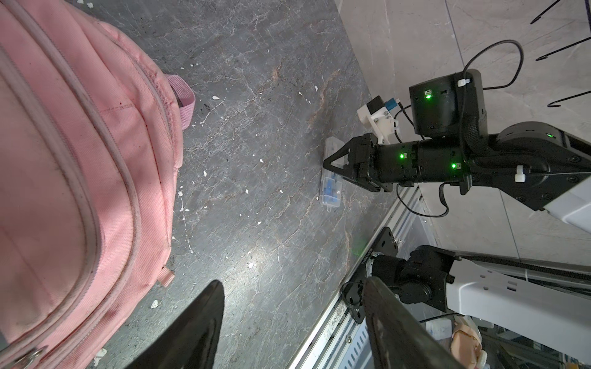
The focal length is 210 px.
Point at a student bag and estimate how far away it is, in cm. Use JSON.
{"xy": [64, 160], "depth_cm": 12.3}
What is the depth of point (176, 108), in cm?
21.0
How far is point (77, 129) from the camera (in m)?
0.14
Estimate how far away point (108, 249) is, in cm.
14.4
